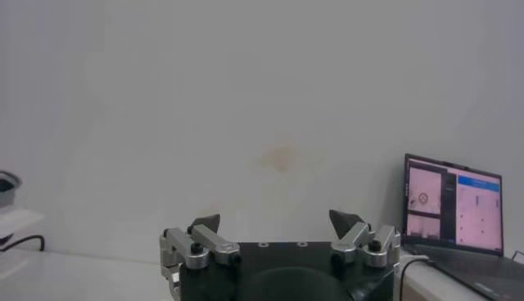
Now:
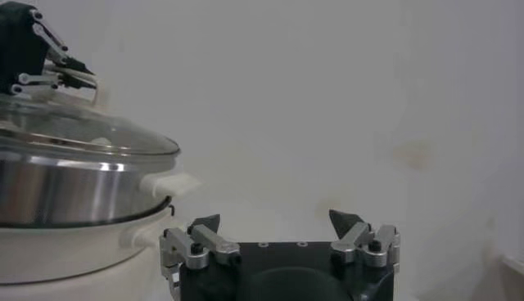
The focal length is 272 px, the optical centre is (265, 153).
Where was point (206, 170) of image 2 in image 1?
[81, 192]
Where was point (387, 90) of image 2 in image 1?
[252, 105]
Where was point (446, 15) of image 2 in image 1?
[294, 40]
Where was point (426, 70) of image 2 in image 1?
[283, 87]
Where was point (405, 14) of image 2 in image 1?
[261, 38]
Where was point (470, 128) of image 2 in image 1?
[320, 135]
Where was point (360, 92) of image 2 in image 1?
[229, 108]
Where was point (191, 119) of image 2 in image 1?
[57, 140]
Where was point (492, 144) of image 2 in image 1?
[337, 146]
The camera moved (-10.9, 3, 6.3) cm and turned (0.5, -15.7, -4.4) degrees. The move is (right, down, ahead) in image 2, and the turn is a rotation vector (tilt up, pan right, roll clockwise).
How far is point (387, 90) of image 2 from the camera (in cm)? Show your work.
Same point in image 1: (252, 105)
Lens distortion: small
With the camera's turn undone = (252, 105) rotated by (-0.5, 15.7, 4.4) degrees = (331, 108)
Disparity in x = 331 − 387 = -56 px
Pixels from centre = 331 − 265 = 66 px
Depth = (focal length × move right − pixels from centre × move ahead) / disparity = (272 × (-10.9) − 66 × 6.3) / (-56) = (-2964.8 − 415.8) / (-56) = -3380.6 / (-56) = 60.4 cm
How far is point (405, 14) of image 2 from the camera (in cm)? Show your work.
Same point in image 1: (261, 38)
Lens distortion: small
With the camera's turn undone = (261, 38) rotated by (-0.5, 15.7, 4.4) degrees = (346, 39)
Disparity in x = 346 − 405 = -59 px
Pixels from centre = 346 − 265 = 81 px
Depth = (focal length × move right − pixels from centre × move ahead) / disparity = (272 × (-10.9) − 81 × 6.3) / (-59) = (-2964.8 − 510.3) / (-59) = -3475.1 / (-59) = 58.9 cm
